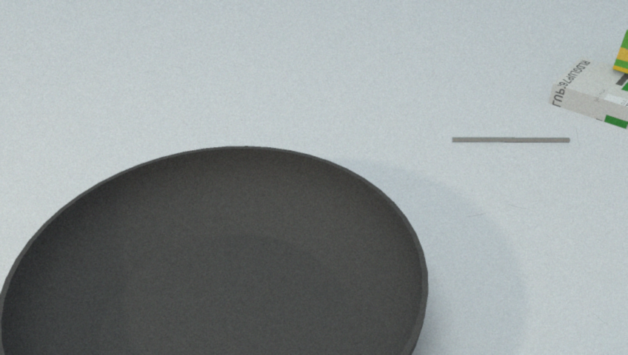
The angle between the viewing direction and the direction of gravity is 52 deg.
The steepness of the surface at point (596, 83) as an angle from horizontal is 0 deg.
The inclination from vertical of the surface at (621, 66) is 13 deg.
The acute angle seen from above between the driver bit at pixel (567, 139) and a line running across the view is 2 deg.
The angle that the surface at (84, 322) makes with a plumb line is 63 deg.
